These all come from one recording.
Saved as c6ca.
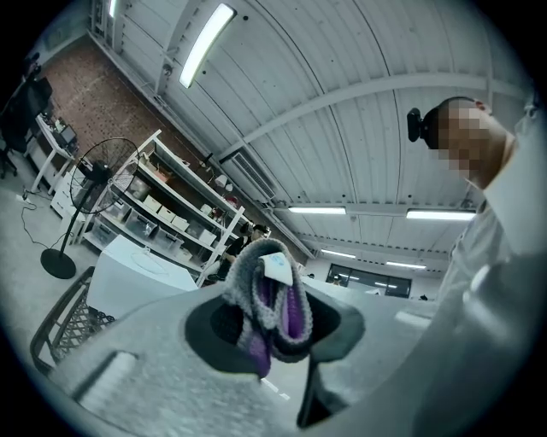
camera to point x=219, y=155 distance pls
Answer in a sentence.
Point x=219, y=155 sits about 2.6 meters away.
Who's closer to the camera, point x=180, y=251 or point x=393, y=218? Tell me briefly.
Point x=180, y=251, by the look of it.
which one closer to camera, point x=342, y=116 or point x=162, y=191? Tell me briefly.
point x=342, y=116
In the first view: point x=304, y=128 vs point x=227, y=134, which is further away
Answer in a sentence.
Point x=227, y=134 is further away.
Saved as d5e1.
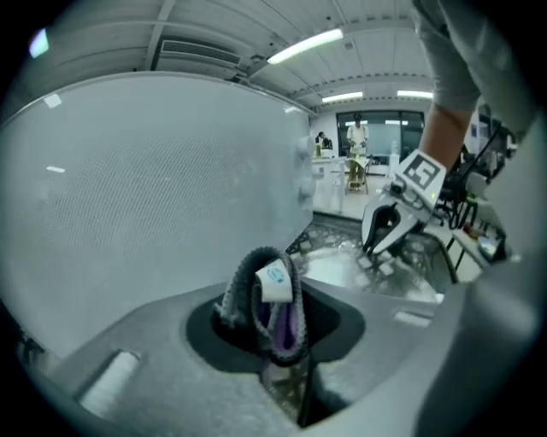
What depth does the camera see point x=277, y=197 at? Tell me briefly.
0.2 meters.
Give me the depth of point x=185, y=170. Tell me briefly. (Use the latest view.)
Somewhere near 0.1 meters.
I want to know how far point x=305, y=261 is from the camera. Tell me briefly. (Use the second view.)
Close to 0.2 meters.
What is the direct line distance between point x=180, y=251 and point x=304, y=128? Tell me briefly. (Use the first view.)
roughly 2.6 meters
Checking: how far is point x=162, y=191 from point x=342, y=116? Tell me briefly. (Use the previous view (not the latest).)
Just about 3.0 meters.
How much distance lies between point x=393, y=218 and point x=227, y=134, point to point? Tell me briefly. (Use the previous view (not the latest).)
Just about 3.7 meters.
